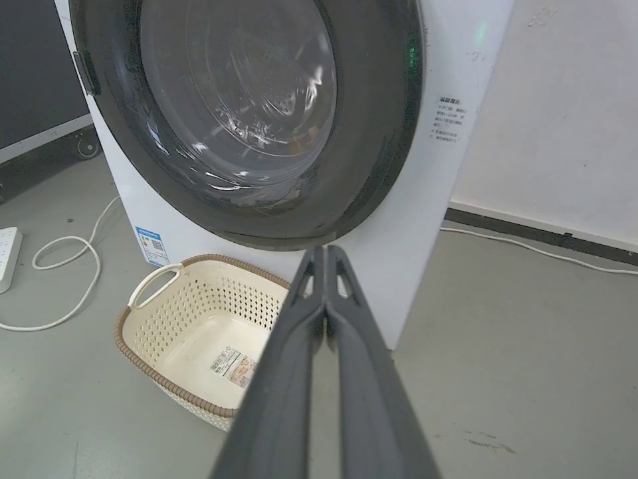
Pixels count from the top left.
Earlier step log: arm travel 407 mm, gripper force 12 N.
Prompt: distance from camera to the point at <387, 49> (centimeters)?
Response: 30.5 centimetres

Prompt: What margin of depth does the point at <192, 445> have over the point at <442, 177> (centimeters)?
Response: 12.1 centimetres

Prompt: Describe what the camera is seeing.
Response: A gripper points toward a white front-loading washing machine with a round dark-rimmed door, with a cream basket on the grey floor in front of it and white cables to the sides.

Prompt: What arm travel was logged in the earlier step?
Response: 407 mm

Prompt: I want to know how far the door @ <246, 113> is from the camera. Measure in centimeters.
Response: 49.3 centimetres

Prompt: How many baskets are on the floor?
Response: One

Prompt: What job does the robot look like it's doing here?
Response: Probably a laundry task

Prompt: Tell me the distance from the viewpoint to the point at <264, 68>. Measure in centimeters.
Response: 43.8 centimetres

